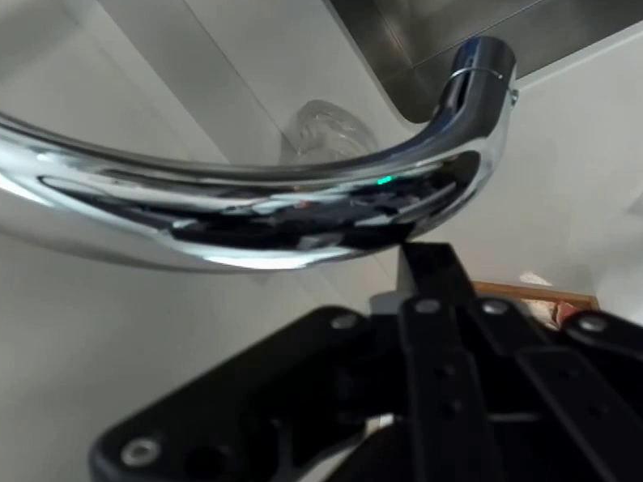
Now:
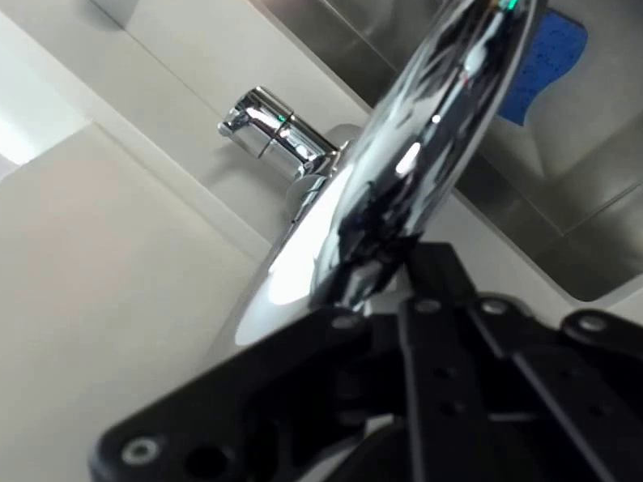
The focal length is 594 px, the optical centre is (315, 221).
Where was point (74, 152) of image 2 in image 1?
out of view
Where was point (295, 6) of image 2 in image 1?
out of view
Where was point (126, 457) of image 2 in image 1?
on the gripper
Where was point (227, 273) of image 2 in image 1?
out of view
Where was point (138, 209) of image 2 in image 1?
out of view
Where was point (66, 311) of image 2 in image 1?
out of view
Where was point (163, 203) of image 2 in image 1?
out of view
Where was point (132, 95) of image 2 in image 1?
out of view
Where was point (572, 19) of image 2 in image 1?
out of view
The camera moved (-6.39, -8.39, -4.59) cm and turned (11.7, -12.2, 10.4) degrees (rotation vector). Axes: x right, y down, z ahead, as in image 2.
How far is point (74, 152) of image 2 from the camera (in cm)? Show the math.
Same point in image 1: out of view, so can't triangulate
Depth: about 42.9 cm
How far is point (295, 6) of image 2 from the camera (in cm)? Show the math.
Same point in image 1: out of view, so can't triangulate
Depth: about 65.3 cm
